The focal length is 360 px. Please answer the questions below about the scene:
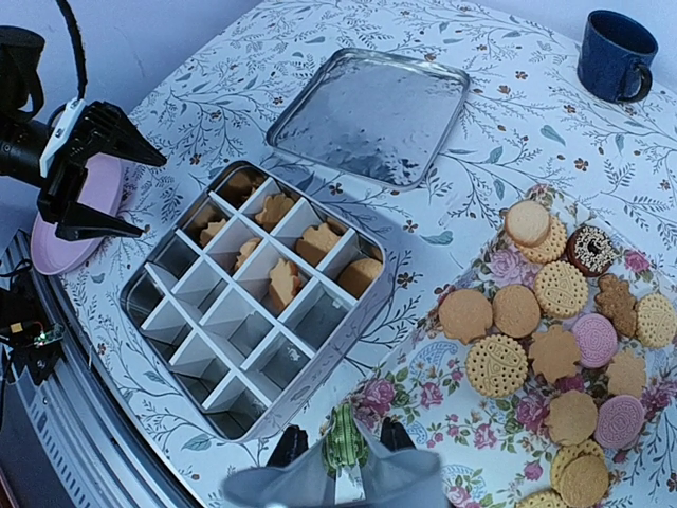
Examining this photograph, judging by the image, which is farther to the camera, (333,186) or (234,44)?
(234,44)

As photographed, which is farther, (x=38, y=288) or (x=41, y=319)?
(x=38, y=288)

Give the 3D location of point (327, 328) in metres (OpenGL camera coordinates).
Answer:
(-0.010, -0.062, -0.289)

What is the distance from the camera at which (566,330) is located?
9.54 inches

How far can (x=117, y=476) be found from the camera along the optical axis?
269 millimetres

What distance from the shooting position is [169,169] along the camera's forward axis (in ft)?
1.37

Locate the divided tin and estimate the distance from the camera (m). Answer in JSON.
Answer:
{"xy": [349, 318], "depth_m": 0.238}

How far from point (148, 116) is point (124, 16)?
0.21 metres

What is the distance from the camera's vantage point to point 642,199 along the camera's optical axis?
271 millimetres

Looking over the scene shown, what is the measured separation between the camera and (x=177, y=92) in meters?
0.49

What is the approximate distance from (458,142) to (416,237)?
0.382ft

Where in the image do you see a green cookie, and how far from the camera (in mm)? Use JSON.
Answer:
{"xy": [345, 450], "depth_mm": 77}

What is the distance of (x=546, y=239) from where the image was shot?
26.6 centimetres

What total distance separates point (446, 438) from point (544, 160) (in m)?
0.27

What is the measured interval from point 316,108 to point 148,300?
0.909 feet

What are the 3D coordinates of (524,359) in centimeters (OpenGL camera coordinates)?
(13.5, -7.9, -23.3)

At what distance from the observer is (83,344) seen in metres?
0.35

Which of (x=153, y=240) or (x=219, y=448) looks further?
(x=153, y=240)

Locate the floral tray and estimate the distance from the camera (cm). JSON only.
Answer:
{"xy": [444, 407], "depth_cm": 24.4}

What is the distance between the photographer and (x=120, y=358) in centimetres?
32.3
